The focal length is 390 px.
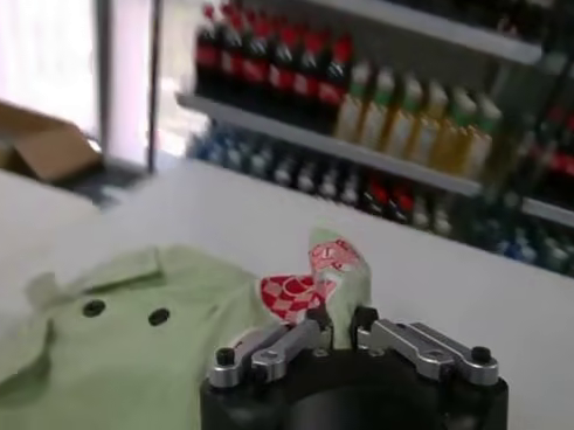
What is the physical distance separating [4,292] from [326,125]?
2.919 feet

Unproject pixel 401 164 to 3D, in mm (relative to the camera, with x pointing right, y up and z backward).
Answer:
(316, 139, -1040)

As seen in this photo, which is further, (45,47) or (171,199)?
(45,47)

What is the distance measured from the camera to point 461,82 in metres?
1.190

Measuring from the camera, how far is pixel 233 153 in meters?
1.213

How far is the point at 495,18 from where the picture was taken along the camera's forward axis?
2.997ft

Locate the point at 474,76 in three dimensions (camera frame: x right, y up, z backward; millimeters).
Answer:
(594, 439, -1181)

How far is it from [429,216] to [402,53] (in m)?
0.521

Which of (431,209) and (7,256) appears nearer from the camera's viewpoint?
(7,256)

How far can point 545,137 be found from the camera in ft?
2.780

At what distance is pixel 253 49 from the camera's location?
3.386 feet

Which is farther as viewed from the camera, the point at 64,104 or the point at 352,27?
the point at 64,104

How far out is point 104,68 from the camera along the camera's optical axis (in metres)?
1.793

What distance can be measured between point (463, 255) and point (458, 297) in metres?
0.104

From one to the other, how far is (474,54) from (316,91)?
1.741 feet

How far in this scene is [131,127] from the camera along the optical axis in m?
1.926

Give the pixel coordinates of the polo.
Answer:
(143, 352)

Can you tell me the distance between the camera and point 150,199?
19.02 inches
